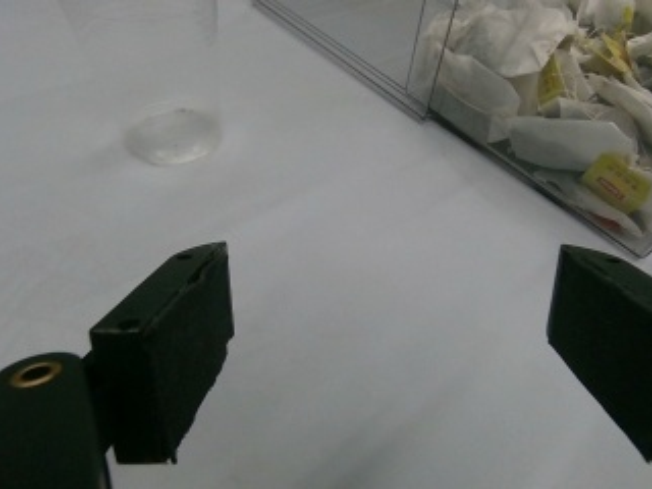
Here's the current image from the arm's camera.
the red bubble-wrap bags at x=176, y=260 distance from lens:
Not in this picture.
distant one of the point at x=239, y=231, the point at x=290, y=377:
The point at x=239, y=231.
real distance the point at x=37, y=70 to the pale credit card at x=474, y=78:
No pale credit card in view.
